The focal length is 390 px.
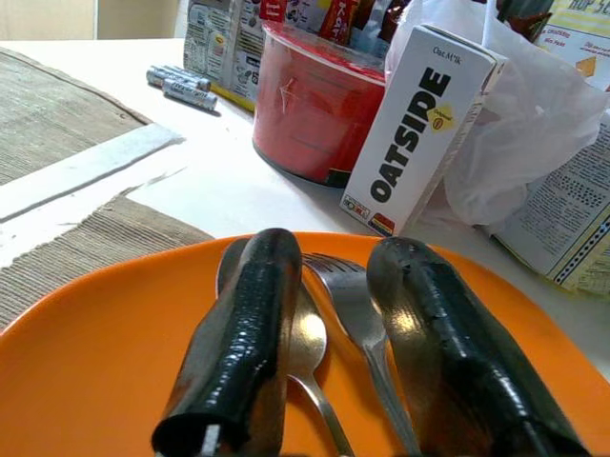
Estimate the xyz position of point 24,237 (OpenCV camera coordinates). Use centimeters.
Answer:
(-10.5, 0.6, 14.7)

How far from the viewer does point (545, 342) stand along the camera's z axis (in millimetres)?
173

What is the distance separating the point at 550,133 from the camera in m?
0.210

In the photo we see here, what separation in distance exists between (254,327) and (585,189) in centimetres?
24.8

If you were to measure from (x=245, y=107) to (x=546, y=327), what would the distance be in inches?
11.30

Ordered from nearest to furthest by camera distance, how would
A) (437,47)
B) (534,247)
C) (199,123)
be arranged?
1. (437,47)
2. (534,247)
3. (199,123)

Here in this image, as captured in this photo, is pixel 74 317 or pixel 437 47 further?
pixel 437 47

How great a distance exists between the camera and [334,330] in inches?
5.46

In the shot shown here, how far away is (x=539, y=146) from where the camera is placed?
21.3cm

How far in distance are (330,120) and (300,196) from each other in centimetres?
5.2

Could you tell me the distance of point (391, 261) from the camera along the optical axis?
8.8cm

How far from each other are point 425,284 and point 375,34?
1.024ft

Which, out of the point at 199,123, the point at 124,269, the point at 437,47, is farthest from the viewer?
the point at 199,123

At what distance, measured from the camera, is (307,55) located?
225 millimetres

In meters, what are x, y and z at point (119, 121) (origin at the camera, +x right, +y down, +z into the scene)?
(-0.119, -0.066, 0.251)

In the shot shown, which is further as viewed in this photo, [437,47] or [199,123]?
[199,123]

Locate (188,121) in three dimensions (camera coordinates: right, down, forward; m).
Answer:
(-0.086, -0.077, 0.291)

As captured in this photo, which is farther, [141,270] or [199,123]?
[199,123]

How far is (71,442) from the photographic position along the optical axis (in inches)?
3.55

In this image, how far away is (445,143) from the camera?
198mm

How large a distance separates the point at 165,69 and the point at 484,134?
275 millimetres

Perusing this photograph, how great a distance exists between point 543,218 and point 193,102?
0.278 meters

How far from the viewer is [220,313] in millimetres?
67
